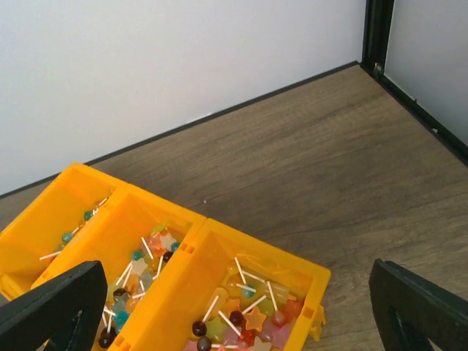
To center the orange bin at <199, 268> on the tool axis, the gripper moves 34 millimeters left and 120 millimeters down.
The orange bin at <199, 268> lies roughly 182 millimeters from the fingertips.
